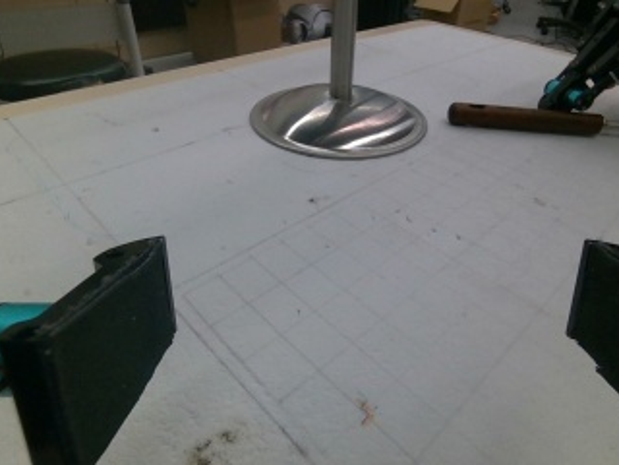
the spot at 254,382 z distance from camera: 16.1 cm
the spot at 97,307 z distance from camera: 6.6 cm
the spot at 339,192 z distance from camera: 27.2 cm
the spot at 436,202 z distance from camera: 26.6 cm
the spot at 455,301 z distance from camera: 19.7 cm
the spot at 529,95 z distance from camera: 44.2 cm
